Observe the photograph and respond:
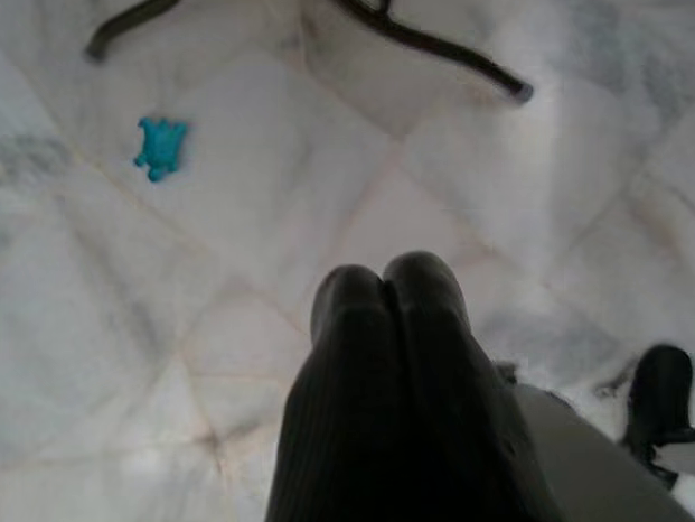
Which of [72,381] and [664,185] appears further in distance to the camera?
[72,381]

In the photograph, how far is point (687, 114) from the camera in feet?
2.02

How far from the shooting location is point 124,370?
0.67 meters

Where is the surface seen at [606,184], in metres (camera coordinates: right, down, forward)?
(0.359, -0.106, 0.618)

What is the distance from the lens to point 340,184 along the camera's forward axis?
0.65 m

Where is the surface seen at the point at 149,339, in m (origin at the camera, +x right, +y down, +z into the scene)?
(-0.292, 0.117, 0.668)

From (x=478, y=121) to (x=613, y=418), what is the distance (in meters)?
0.45

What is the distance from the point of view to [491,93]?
2.102 ft

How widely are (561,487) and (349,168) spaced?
0.57m

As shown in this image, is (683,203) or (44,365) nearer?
(683,203)

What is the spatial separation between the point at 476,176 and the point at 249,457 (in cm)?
52.1

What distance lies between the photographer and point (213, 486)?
2.167 feet

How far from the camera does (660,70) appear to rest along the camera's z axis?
0.62m

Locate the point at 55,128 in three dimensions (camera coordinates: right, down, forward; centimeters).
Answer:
(-44.4, -20.2, 68.9)

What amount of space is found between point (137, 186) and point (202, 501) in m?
0.47

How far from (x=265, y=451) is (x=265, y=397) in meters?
0.08

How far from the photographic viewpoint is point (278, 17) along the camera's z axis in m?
0.67

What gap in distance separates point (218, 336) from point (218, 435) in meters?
0.14

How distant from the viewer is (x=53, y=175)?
0.68m

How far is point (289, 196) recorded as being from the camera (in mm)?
650
